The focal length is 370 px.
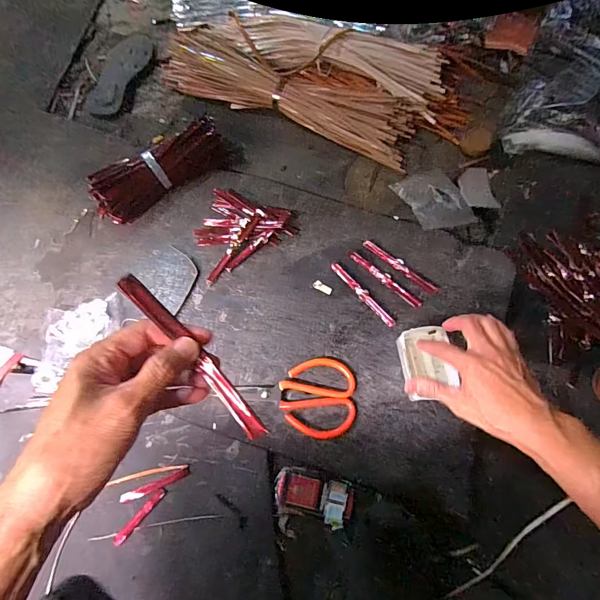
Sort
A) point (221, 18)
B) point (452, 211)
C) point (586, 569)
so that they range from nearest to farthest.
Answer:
point (586, 569) < point (452, 211) < point (221, 18)

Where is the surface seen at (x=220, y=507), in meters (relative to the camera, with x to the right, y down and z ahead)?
(-0.115, 0.301, 0.544)

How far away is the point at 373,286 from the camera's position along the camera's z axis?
60.6 cm

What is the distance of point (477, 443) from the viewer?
1.754ft

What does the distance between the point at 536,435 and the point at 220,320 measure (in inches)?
17.56

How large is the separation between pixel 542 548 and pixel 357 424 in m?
0.286

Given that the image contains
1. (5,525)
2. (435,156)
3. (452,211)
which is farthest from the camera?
(435,156)

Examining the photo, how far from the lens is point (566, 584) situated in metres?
0.474

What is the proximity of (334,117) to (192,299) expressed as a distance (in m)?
0.444

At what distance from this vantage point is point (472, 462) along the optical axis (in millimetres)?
533

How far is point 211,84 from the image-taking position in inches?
30.63

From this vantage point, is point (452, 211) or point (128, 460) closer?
point (128, 460)

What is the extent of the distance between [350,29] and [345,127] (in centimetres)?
18.1

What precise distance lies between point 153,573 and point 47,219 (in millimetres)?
607

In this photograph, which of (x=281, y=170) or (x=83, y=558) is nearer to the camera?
(x=83, y=558)

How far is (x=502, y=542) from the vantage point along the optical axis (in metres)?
0.515

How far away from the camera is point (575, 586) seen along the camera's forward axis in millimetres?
469

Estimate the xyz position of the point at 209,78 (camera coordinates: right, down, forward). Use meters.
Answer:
(-0.189, -0.461, 0.776)

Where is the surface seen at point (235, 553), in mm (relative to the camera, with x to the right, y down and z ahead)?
(-91, 353, 521)

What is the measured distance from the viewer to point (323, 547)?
0.525 meters

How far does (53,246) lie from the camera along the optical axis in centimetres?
66.8

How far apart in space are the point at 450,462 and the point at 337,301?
28.8cm
